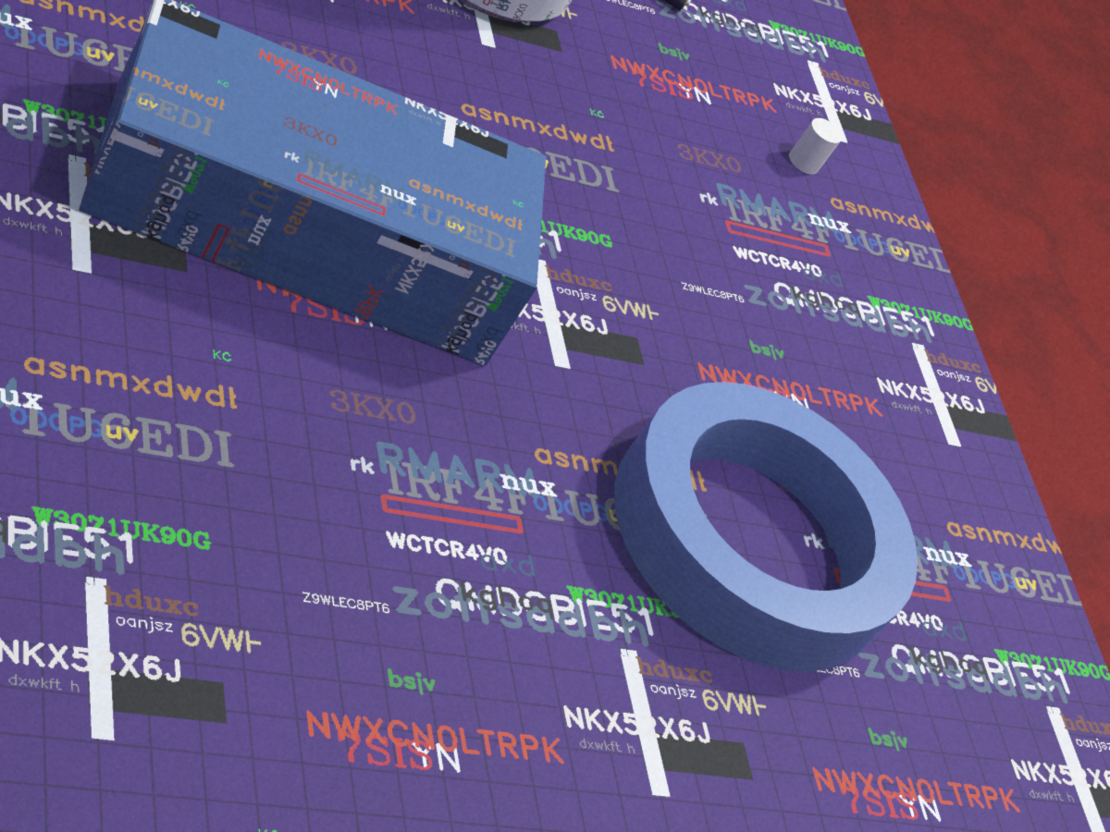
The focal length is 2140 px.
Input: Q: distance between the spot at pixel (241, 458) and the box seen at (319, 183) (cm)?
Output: 10.2
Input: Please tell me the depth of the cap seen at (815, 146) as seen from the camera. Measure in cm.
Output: 94.1
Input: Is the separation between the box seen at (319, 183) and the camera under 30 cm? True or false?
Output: False
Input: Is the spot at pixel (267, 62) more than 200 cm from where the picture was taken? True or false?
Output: False
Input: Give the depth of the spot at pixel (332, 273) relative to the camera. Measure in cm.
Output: 74.1
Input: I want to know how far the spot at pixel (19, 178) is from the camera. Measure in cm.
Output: 72.4
